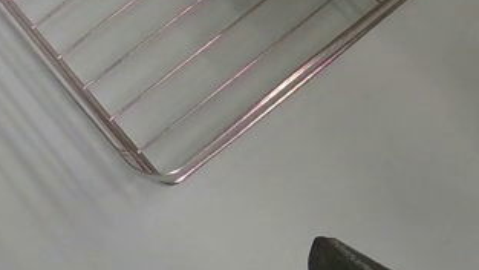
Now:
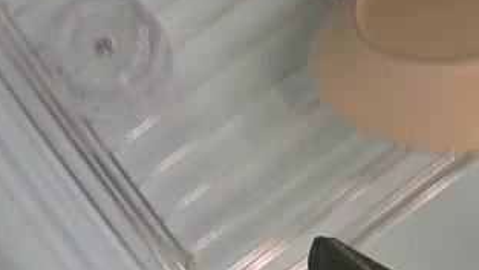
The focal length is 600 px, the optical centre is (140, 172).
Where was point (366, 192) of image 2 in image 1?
[324, 88]
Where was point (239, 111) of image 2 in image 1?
[188, 14]
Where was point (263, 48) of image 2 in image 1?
out of view
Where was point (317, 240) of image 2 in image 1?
on the gripper
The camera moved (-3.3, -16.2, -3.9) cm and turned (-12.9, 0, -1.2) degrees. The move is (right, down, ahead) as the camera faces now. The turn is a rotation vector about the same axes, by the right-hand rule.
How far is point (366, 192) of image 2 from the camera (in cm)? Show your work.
Same point in image 1: (324, 88)
Lens distortion: small
With the camera's turn undone = (324, 88) rotated by (12.9, 0, 1.2) degrees = (338, -53)
Disparity in y = -53 - 192 = -245 px
Pixels from centre = -53 - 172 = -225 px
Depth = (focal length * move down - pixels from centre * move ahead) / disparity = (600 * (-16.2) - (-225) * (-3.9)) / (-245) = (-9720 - 877.5) / (-245) = -10597.5 / (-245) = 43.3 cm
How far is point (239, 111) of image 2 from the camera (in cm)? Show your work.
Same point in image 1: (188, 14)
Lens distortion: small
With the camera's turn undone = (188, 14) rotated by (12.9, 0, 1.2) degrees = (197, -141)
Disparity in y = -141 - 111 = -252 px
Pixels from centre = -141 - 172 = -313 px
Depth = (focal length * move down - pixels from centre * move ahead) / disparity = (600 * (-16.2) - (-313) * (-3.9)) / (-252) = (-9720 - 1220.7) / (-252) = -10940.7 / (-252) = 43.4 cm
